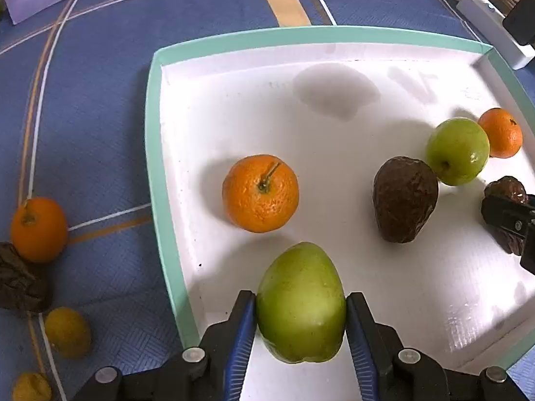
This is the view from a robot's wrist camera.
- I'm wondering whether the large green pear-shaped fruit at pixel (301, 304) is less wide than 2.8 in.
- Yep
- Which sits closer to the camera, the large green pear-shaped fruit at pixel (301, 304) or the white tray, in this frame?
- Closer: the large green pear-shaped fruit
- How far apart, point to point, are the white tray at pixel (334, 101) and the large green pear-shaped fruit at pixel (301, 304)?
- Estimated: 5.3 in.
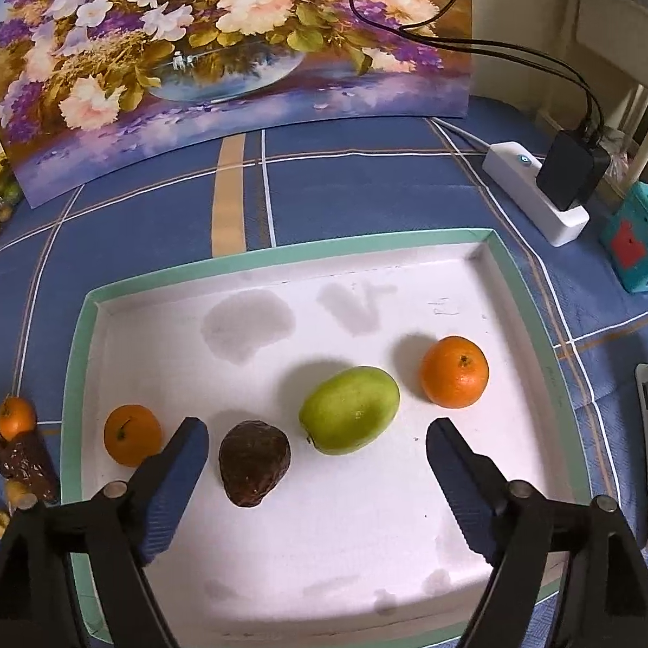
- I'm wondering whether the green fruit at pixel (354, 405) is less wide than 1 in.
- Nope
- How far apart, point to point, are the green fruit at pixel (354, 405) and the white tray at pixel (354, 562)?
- Estimated: 3.4 in.
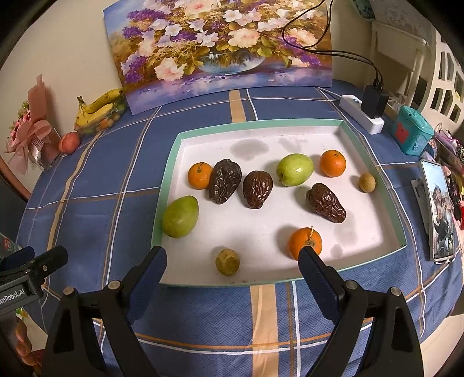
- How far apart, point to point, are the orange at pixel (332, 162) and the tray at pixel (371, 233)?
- Estimated: 4.1 in.
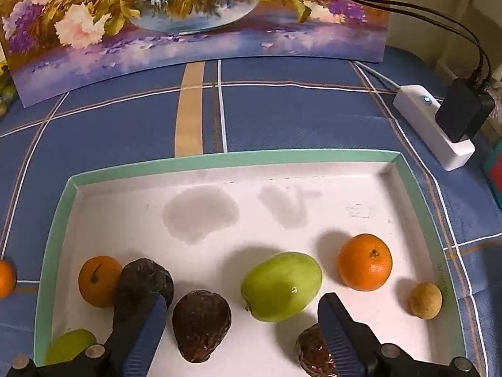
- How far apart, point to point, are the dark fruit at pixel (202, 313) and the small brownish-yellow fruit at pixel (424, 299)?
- Estimated: 5.9 in.
